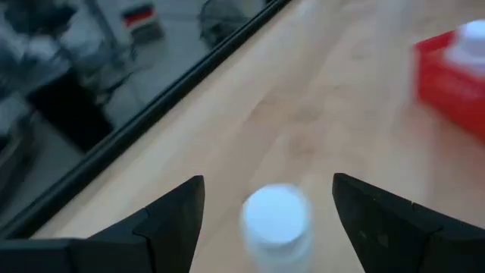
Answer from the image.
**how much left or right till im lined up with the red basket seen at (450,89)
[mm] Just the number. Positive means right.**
+177

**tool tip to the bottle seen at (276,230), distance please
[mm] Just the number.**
34

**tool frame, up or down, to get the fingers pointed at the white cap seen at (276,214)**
down

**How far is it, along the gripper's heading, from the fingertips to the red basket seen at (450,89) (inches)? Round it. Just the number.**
5

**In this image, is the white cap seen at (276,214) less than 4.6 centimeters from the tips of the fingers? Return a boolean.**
true

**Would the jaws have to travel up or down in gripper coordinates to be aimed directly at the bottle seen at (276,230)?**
down

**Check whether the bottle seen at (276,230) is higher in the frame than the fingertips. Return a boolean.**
false

